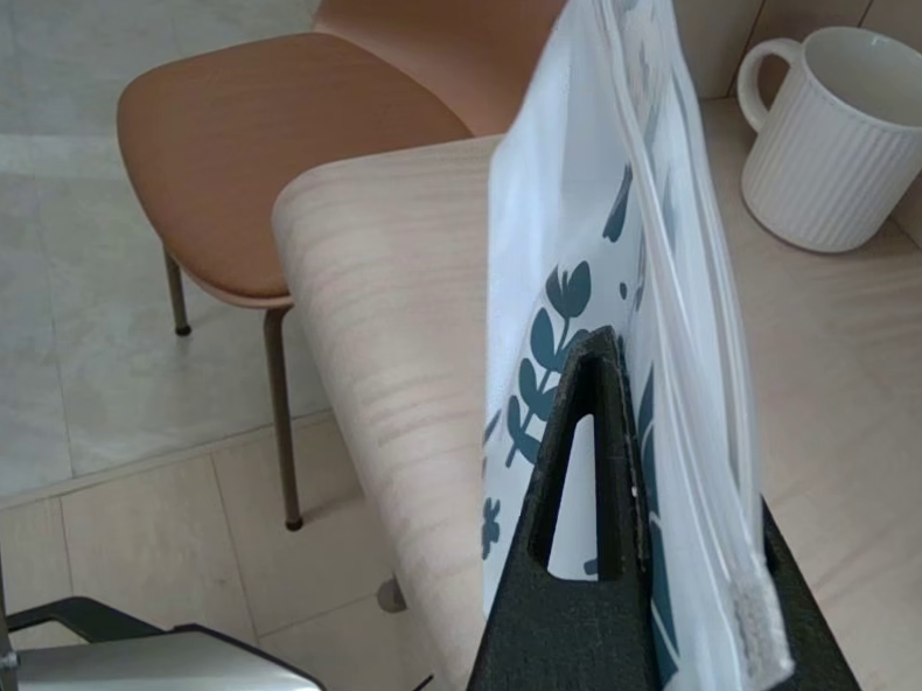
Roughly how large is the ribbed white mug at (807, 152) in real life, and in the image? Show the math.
Physical size ≈ 12.3 cm
Endpoints: (761, 224), (885, 35)
Apparent size = sqrt((885 - 761)^2 + (224 - 35)^2) = 226 px
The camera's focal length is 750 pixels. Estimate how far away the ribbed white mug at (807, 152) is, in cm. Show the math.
Depth = focal length * physical size / apparent size = 750 * 12.3 / 226 = 40.8 cm
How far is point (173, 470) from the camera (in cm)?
109.7
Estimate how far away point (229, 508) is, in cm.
107.5
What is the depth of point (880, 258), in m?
0.454
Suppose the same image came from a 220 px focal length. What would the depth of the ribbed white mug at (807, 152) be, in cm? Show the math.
Depth = focal length * physical size / apparent size = 220 * 12.3 / 226 = 12.0 cm
